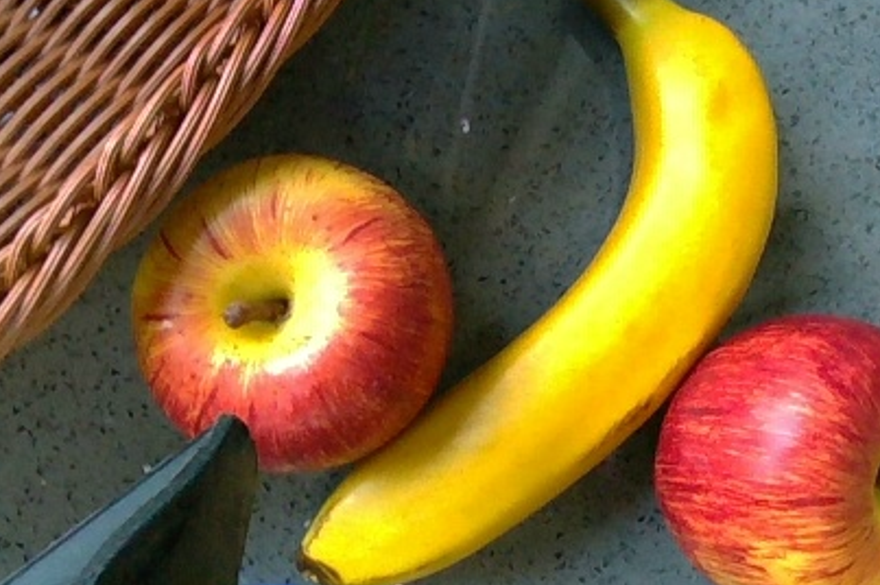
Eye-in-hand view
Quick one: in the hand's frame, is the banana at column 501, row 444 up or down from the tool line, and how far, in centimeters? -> It's 7.3 centimeters down.
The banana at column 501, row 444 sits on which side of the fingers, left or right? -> Left, that's it.
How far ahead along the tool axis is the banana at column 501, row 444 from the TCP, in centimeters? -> 8.3 centimeters forward.
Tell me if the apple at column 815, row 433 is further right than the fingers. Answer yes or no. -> Yes
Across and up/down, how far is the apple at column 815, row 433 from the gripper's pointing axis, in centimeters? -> Move the gripper 5.4 centimeters right and 5.5 centimeters down.
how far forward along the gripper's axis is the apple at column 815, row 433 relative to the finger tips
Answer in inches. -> 2.6 inches or so.
